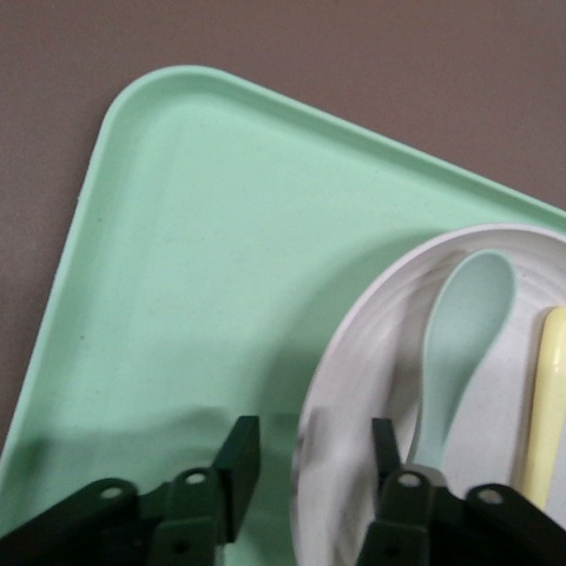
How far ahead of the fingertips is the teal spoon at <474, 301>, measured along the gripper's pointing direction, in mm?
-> 26mm
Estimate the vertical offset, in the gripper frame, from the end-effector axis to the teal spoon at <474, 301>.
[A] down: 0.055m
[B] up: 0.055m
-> B
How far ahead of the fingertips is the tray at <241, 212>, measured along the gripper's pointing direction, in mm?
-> 19mm
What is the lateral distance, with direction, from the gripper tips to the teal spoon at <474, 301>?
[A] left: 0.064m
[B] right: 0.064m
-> B
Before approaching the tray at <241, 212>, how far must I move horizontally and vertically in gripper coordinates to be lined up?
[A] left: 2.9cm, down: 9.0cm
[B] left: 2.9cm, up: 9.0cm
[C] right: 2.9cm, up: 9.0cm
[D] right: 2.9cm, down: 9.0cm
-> B
